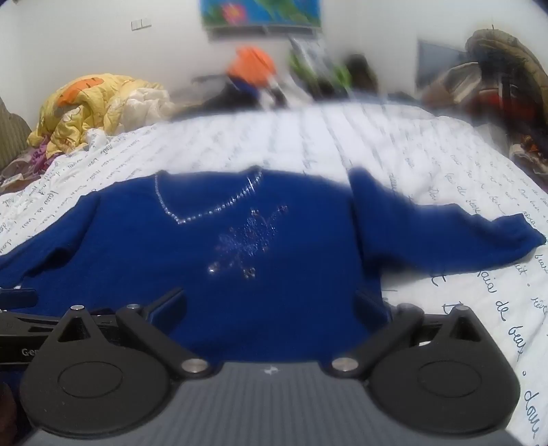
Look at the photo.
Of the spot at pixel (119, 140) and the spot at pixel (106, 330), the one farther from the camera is the spot at pixel (119, 140).
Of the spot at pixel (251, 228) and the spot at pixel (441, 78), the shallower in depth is the spot at pixel (251, 228).
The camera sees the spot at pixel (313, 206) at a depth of 30.6 centimetres.
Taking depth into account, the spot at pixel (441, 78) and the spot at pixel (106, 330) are 181.7 centimetres apart.
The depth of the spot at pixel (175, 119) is 76.5 centimetres.
